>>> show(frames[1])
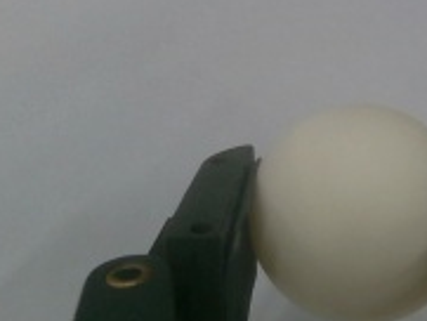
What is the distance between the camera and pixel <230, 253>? 7.0 centimetres
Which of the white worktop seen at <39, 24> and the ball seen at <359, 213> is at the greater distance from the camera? the white worktop
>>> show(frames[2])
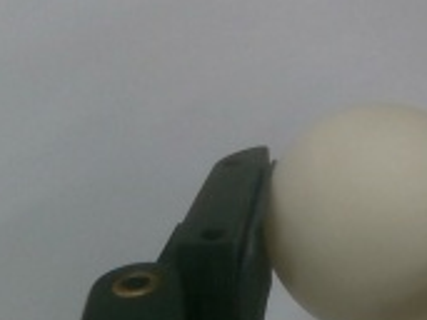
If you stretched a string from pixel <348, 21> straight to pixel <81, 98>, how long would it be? 12.2 centimetres
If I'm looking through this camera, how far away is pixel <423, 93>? 22.7 centimetres
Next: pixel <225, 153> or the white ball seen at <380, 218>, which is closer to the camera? the white ball seen at <380, 218>
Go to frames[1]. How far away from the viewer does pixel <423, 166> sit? 6.9 centimetres
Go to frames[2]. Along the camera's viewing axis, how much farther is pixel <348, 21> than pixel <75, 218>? 5.2 centimetres
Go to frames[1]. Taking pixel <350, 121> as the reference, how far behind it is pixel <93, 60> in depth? 11.6 centimetres
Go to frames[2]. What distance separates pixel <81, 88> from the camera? 22.2 centimetres
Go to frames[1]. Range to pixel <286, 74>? 18.9 centimetres
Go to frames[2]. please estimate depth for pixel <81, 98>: 22.0 centimetres
